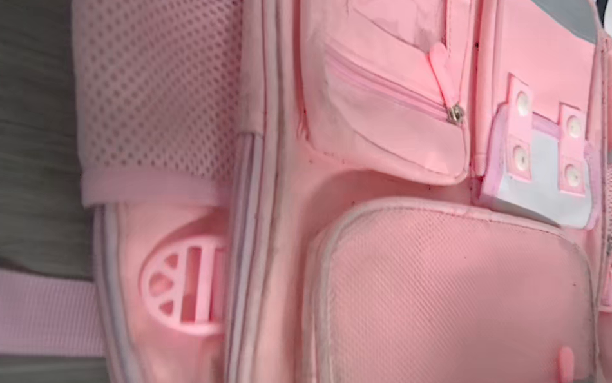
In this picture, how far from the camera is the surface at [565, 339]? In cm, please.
~24.0 cm
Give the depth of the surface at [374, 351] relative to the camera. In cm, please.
~17.4 cm
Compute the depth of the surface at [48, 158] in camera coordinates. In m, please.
~0.182 m
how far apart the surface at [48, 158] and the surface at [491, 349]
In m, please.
~0.210 m
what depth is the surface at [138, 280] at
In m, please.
~0.150 m
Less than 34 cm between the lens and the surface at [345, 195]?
yes
